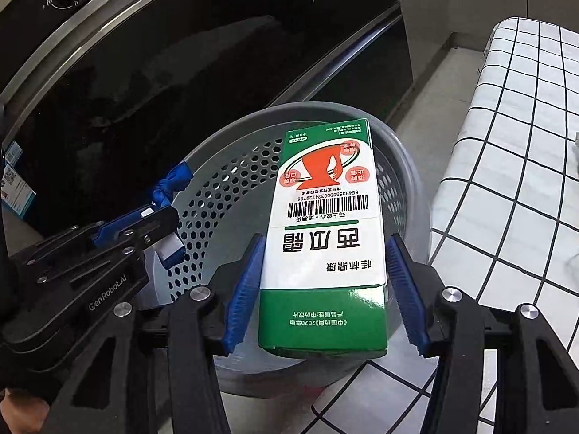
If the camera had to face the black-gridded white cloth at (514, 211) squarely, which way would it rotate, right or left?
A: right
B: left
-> A
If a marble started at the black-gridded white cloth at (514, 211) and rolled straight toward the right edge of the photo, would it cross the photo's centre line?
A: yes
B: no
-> B
